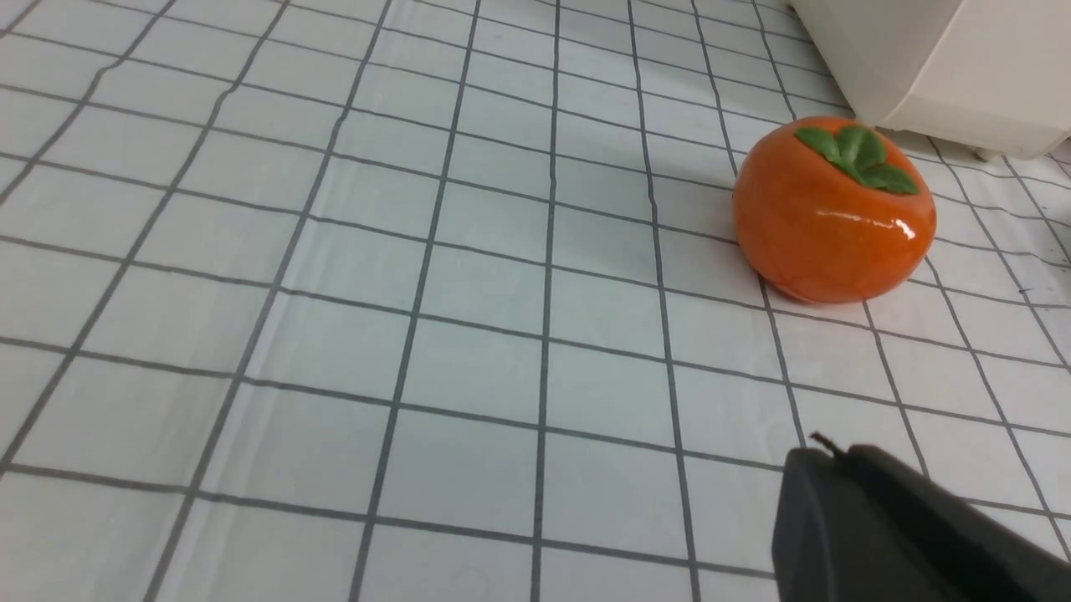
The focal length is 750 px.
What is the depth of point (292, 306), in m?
0.240
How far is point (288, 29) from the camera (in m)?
0.351
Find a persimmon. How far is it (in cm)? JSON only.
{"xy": [833, 210], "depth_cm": 27.5}
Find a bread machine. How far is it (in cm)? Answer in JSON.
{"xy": [945, 59], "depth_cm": 37.4}
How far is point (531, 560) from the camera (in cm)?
20.2
